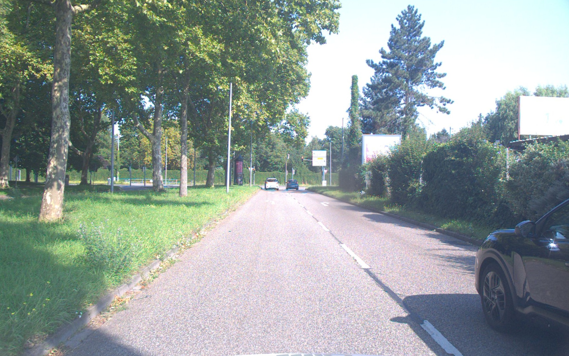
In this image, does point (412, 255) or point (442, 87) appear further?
point (442, 87)

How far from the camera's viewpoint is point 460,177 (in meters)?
16.1

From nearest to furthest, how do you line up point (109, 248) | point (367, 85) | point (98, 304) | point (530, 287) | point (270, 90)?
point (530, 287), point (98, 304), point (109, 248), point (270, 90), point (367, 85)

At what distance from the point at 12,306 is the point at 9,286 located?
2.43ft

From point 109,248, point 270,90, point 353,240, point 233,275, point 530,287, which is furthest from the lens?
point 270,90

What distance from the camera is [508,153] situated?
1384 cm

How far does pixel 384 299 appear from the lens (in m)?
6.29

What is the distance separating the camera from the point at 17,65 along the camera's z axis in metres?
34.0

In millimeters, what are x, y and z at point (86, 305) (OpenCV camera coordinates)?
(-2121, 1306, 5178)

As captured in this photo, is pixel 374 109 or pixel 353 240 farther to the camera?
pixel 374 109

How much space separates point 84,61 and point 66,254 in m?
21.1

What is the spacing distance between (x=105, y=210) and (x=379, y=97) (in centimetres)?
4053

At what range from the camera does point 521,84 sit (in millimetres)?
47451

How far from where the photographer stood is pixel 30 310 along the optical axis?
14.6ft

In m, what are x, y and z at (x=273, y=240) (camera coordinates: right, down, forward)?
(-0.26, 1.46, 11.70)

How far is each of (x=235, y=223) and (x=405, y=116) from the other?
36.4 metres

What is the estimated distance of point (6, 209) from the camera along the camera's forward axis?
14074 millimetres

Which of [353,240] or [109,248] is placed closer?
[109,248]

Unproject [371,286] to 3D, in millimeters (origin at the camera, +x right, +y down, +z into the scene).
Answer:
(1294, 1527, 7124)

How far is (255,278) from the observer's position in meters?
7.53

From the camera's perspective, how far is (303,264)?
339 inches

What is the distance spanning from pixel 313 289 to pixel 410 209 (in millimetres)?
15326

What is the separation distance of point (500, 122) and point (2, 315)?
164 feet
